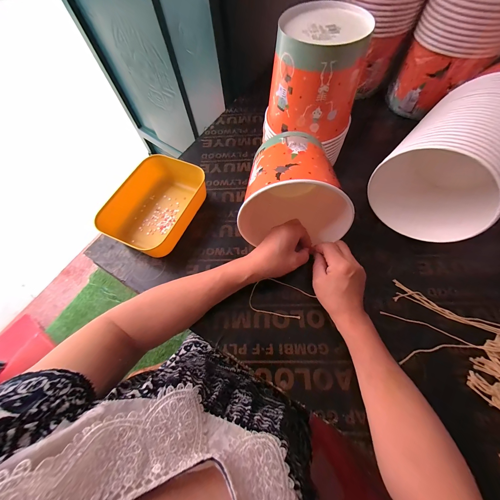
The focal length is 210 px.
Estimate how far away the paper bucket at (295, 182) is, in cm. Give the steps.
Endpoints: (237, 214), (354, 213)
True span: about 18.1 cm
Span in the image = sqrt((354 - 237)^2 + (214 - 213)^2) = 117 px
Depth = focal length * true span / span in the image = 210 * 18.1 / 117 = 32.5 cm
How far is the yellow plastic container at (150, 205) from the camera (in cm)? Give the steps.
Endpoints: (183, 160), (127, 245)
True span: about 19.6 cm
Span in the image = sqrt((183 - 127)^2 + (245 - 160)^2) = 102 px
Depth = focal length * true span / span in the image = 210 * 19.6 / 102 = 40.4 cm
